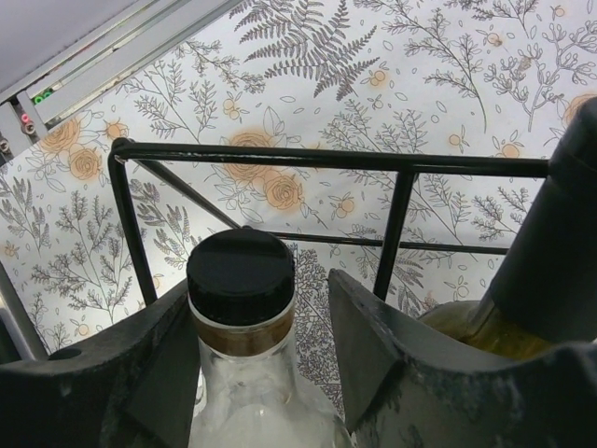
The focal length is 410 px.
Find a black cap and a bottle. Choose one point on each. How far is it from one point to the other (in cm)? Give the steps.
Black cap: at (241, 263), depth ≈ 10.4 cm
Bottle: at (584, 256), depth ≈ 9.2 cm
Gap in the image plane ≈ 8.0 cm
Depth gap = 10.4 - 9.2 = 1.2 cm
Straight-line distance = √(gap in the image plane² + depth gap²) = √(8.0² + 1.2²) = 8.1 cm
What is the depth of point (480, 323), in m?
0.129
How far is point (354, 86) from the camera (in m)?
0.328
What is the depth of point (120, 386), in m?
0.063
